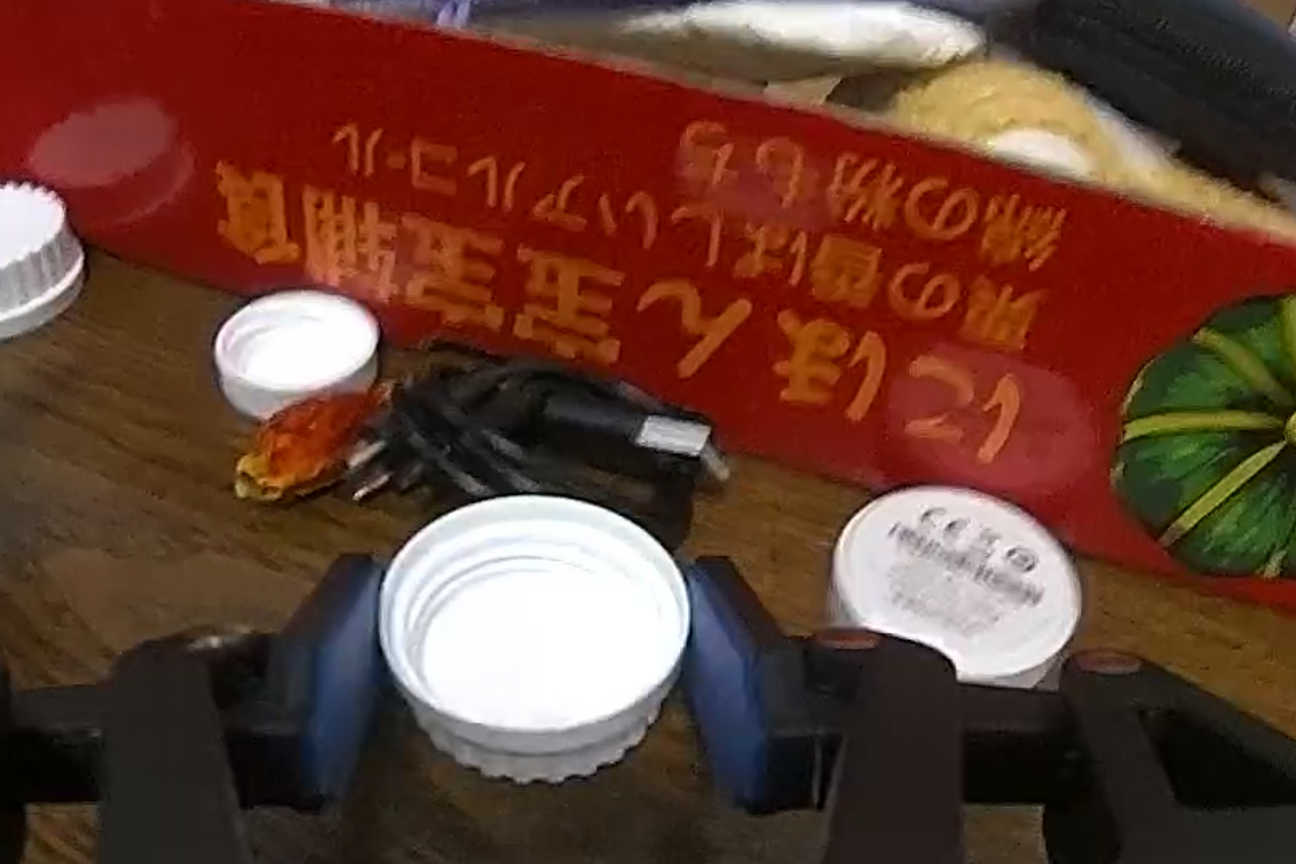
Q1. Counting pixel columns from the left edge, does the white cap at 12,226 come before the middle column?
A1. Yes.

Q2. If the small cap at 305,343 and the white lid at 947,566 traded places in a tray, with the small cap at 305,343 moving to where the white lid is, which way in the image would the small cap at 305,343 move, left or right?
A2. Right.

Q3. Using screen coordinates where y increases downward, is the dy needed to move a cursor from the white lid to the white cap at 12,226 positive or negative?
A3. Negative.

Q4. Which way do you tap the white lid, left or right in this view, to open the gap between it and the white cap at 12,226?
A4. Right.

Q5. If a hook dragged the small cap at 305,343 horizontally until it lined up with the picture's centre, would it move left or right?
A5. Right.

